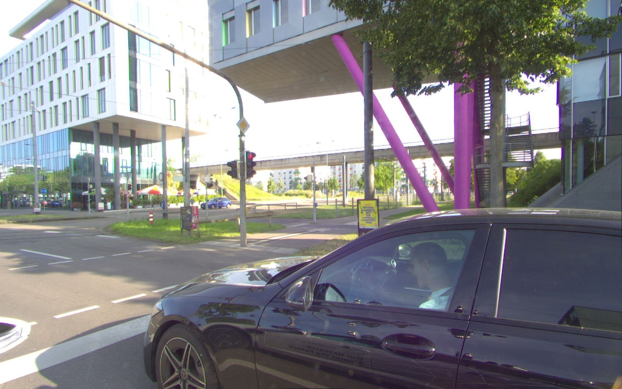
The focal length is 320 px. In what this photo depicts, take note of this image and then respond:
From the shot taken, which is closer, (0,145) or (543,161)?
(543,161)

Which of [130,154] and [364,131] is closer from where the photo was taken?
[364,131]

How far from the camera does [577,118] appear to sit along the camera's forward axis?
16.8 metres

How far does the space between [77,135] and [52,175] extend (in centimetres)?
792

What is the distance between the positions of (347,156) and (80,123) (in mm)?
35160

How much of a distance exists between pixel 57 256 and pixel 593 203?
20715mm

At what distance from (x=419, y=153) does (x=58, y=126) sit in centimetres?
4912

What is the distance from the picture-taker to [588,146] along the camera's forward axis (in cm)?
2029

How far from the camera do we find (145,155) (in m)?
51.5

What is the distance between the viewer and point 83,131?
43937 mm

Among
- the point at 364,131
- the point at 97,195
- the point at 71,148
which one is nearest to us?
the point at 364,131

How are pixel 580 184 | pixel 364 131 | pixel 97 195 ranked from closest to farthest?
1. pixel 364 131
2. pixel 580 184
3. pixel 97 195

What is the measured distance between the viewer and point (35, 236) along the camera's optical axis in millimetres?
12643

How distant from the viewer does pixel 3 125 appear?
56.4 metres

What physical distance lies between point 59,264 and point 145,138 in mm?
49705

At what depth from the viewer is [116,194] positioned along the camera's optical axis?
40.2m

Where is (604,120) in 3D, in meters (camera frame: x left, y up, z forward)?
(-14.89, 3.89, 16.13)

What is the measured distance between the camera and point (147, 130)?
45266 mm

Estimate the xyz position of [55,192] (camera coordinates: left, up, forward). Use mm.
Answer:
(36319, 1097, 45231)

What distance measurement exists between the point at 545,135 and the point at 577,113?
19.0 meters

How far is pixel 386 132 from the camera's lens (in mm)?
19794

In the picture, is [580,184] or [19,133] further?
[19,133]

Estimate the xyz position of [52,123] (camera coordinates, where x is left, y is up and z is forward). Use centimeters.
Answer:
(3712, 1063, 4561)
